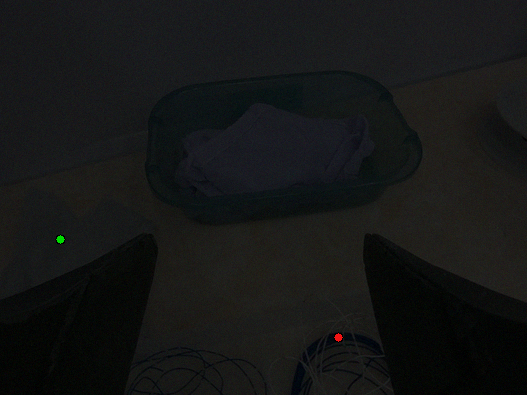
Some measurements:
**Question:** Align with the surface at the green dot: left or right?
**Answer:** Left

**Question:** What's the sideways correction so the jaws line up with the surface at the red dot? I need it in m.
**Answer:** Right by 0.087 metres

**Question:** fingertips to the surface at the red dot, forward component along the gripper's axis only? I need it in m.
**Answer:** About 0.053 metres

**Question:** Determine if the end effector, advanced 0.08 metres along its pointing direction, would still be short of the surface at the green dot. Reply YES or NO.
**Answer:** YES

